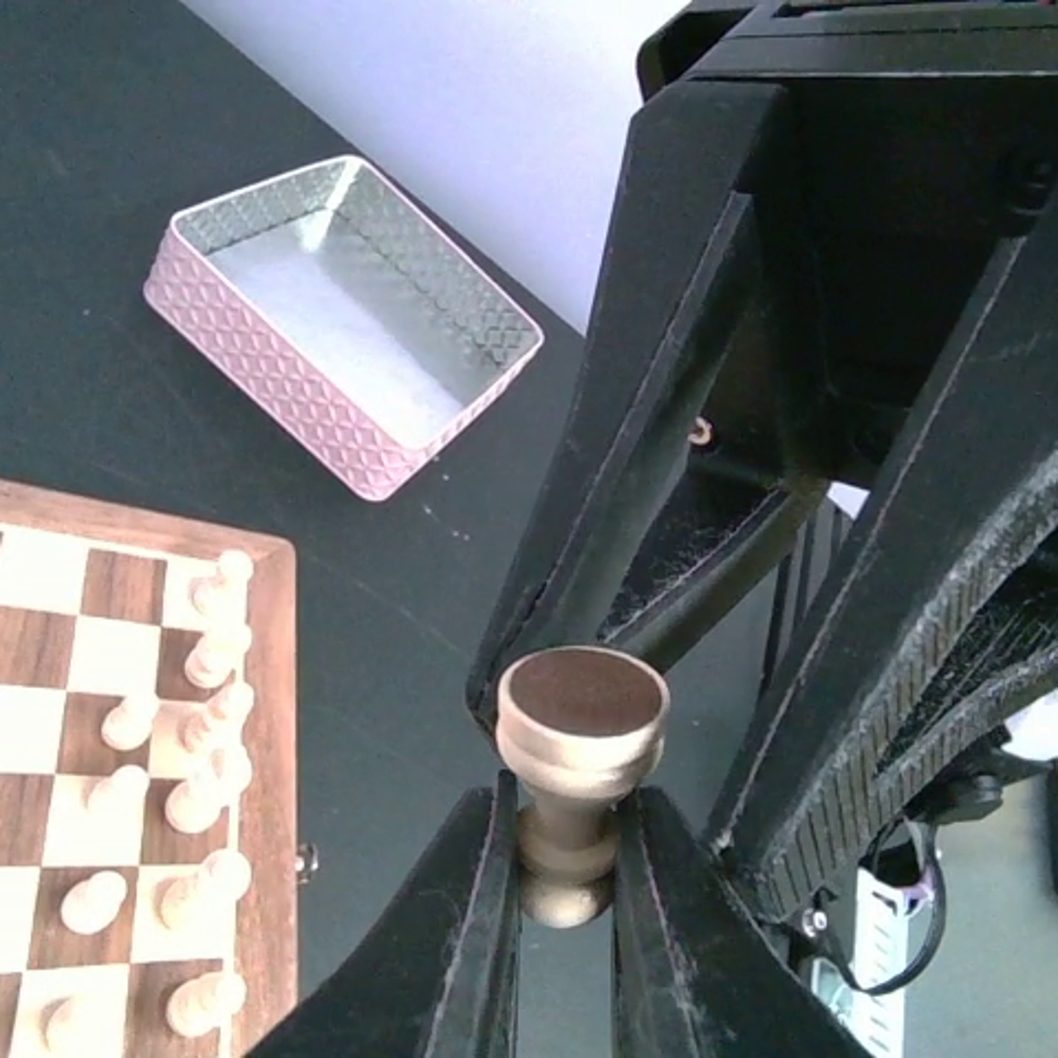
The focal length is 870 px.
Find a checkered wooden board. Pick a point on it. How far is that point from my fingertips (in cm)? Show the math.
Where the fingertips would meet: at (568, 832), depth ~ 9.6 cm
Checkered wooden board: at (14, 607), depth ~ 31.2 cm
Forward = object depth - fingertip depth = 31.2 - 9.6 = 21.6 cm
Right of the fingertips ~ -20.0 cm
Down from the fingertips ~ -0.6 cm
Total distance = sqrt(forward**2 + right**2 + down**2) = sqrt(21.6**2 + (-20.0)**2 + (-0.6)**2) = 29.4 cm
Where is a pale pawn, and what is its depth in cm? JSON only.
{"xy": [219, 882], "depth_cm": 30.3}
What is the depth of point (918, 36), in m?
0.093
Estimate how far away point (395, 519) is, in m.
0.474
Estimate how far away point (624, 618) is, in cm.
10.5
